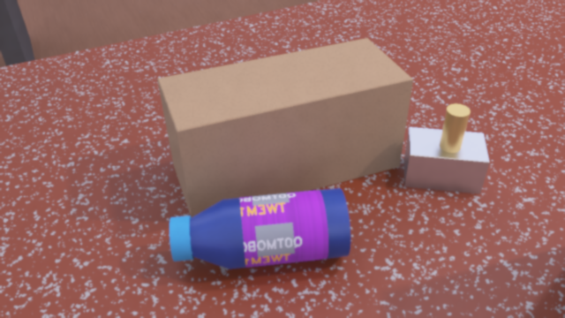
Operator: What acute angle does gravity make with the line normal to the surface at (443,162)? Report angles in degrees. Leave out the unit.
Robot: 89
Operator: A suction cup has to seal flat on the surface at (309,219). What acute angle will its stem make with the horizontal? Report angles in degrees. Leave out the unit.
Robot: 56
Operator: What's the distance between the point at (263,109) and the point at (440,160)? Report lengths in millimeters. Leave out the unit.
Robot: 147
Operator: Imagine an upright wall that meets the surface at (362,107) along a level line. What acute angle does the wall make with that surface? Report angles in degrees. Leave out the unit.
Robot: 0
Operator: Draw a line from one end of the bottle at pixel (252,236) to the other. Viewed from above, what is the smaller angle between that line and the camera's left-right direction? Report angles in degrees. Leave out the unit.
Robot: 7
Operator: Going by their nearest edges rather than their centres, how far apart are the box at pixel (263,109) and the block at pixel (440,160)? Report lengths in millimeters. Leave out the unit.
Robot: 4
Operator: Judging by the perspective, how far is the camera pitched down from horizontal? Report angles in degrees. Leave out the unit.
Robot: 39
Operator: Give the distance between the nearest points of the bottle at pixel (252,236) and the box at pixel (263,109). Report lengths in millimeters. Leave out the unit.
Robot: 20
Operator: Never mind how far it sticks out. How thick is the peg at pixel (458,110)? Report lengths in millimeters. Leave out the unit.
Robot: 17
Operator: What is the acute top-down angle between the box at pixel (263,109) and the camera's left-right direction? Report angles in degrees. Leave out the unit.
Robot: 20
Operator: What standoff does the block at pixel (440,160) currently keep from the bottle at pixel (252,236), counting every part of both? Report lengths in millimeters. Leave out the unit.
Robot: 72
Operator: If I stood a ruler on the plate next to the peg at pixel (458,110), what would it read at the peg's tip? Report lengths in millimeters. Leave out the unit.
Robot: 34
